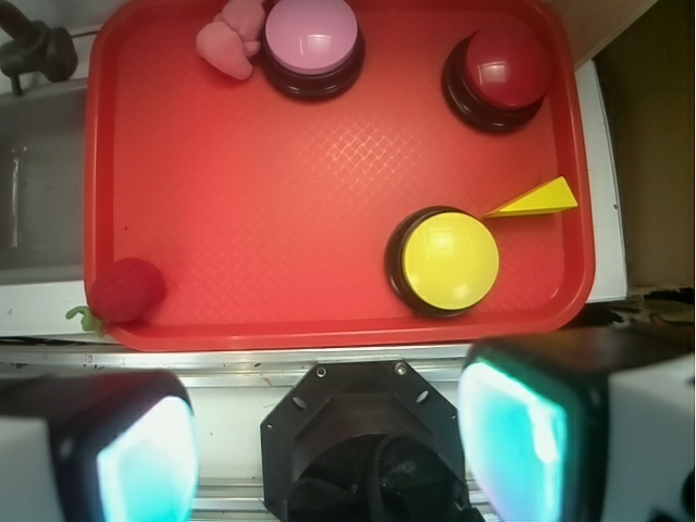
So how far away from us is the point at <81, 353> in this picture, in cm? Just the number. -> 28.8
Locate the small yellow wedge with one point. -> <535, 198>
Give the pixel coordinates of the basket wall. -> No basket wall in this image
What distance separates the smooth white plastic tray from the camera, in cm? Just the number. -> No smooth white plastic tray visible
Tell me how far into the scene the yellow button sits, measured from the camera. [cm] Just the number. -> 26.0
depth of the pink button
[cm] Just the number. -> 26.5
